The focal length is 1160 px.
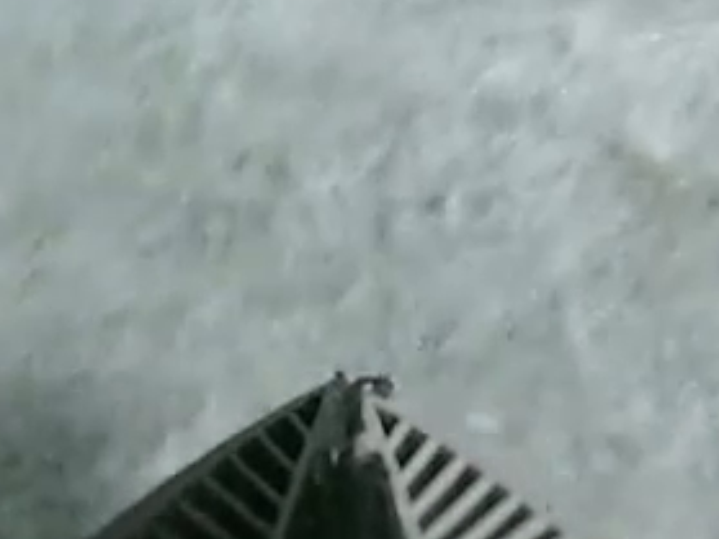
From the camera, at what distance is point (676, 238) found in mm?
219

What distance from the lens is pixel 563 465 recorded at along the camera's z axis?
19.6 cm

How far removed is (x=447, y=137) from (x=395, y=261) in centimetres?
3.1

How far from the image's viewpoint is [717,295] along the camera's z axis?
8.39 inches

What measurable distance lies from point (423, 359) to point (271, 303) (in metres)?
0.030

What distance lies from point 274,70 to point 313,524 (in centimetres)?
13.9

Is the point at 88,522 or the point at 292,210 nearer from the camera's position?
the point at 88,522

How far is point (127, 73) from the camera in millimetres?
239

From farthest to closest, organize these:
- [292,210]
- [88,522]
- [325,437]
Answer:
[292,210] > [88,522] > [325,437]

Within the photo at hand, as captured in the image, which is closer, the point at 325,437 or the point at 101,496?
the point at 325,437

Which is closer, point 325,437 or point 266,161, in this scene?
point 325,437

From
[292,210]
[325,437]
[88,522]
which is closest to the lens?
[325,437]

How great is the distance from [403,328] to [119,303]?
2.01 inches

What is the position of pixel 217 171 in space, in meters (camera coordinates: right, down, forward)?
(-0.027, -0.019, 0.227)

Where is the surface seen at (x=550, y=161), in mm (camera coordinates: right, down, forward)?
(38, -22, 229)

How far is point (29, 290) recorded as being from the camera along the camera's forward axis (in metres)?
0.213

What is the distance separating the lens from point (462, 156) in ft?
0.753

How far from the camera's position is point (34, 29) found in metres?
0.245

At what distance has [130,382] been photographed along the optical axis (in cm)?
20.4

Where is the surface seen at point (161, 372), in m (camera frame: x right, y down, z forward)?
(-0.034, 0.018, 0.205)

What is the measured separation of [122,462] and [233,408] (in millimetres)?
20

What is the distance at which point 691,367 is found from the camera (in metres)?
0.206

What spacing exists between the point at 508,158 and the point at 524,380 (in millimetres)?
48
